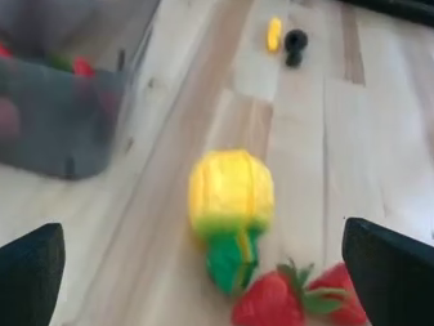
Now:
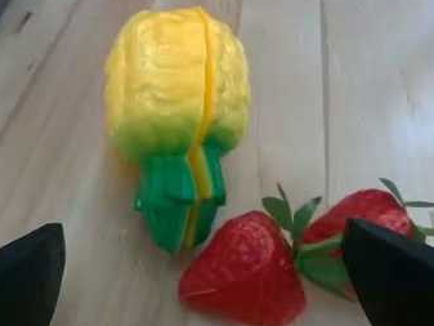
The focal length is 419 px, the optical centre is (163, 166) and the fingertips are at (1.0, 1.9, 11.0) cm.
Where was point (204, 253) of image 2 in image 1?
[246, 294]
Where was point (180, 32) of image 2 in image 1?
[234, 166]
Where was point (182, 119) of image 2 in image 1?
[234, 216]
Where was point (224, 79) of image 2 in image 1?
[259, 193]
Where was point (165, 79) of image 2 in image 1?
[226, 193]
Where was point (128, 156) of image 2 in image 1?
[202, 235]
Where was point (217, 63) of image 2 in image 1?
[255, 185]
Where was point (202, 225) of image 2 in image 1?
[245, 277]
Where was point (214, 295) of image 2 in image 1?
[252, 319]
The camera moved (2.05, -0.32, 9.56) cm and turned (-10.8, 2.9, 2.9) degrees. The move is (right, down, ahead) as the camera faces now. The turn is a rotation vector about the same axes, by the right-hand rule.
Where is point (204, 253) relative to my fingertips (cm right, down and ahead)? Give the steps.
Same point in image 1: (246, 294)
Lens distortion: small
With the camera's turn undone = (246, 294) rotated by (10.8, -2.9, -2.9) degrees = (226, 207)
Shift in y = 207 - 253 = -46 px
Pixels from centre = 207 - 166 = 41 px
Depth = (focal length · move down - pixels from centre · move ahead) / shift = (419 · (-0.32) - 41 · 9.56) / (-46) = (-134.08 - 391.96) / (-46) = -526.04 / (-46) = 11.4 cm
Right of the camera = (x - centre x) · depth / focal length = (204 - 163) · 11.4 / 419 = 1.1 cm
Down from the camera = (y - centre y) · depth / focal length = (253 - 166) · 11.4 / 419 = 2.4 cm
Offset = (right, down, depth) - fingertips = (1.1, 2.4, 11.4) - (1.0, 1.9, 11.0) = (0.1, 0.5, 0.4) cm
Between the fingers? yes
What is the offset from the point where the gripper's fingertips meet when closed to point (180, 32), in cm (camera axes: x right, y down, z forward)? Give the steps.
Same point in image 1: (234, 166)
Lens distortion: small
With the camera's turn undone = (234, 166) rotated by (10.8, -2.9, -2.9) degrees = (211, 83)
Shift in y = 83 - 32 = 51 px
Pixels from centre = 83 - 166 = -83 px
Depth = (focal length · move down - pixels from centre · move ahead) / shift = (419 · (-0.32) - (-83) · 9.56) / 51 = (-134.08 - (-793.48)) / 51 = 659.4 / 51 = 12.9 cm
Right of the camera = (x - centre x) · depth / focal length = (180 - 163) · 12.9 / 419 = 0.5 cm
Down from the camera = (y - centre y) · depth / focal length = (32 - 166) · 12.9 / 419 = -4.1 cm
Offset = (right, down, depth) - fingertips = (0.5, -4.1, 12.9) - (1.0, 1.9, 11.0) = (-0.5, -6.0, 1.9) cm
Between the fingers? no
